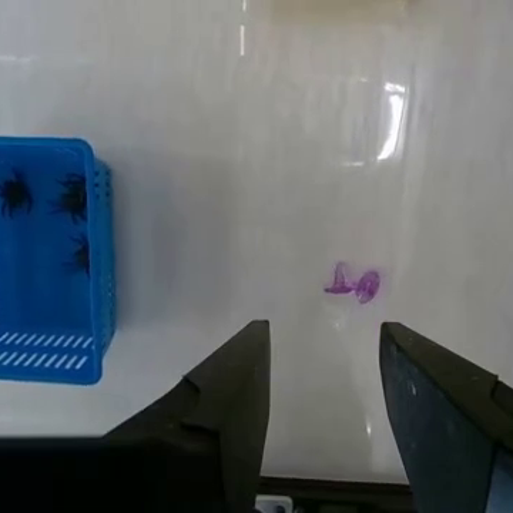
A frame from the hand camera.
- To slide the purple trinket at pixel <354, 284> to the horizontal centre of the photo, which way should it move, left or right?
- Left
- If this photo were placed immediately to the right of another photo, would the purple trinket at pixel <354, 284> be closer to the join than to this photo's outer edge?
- No
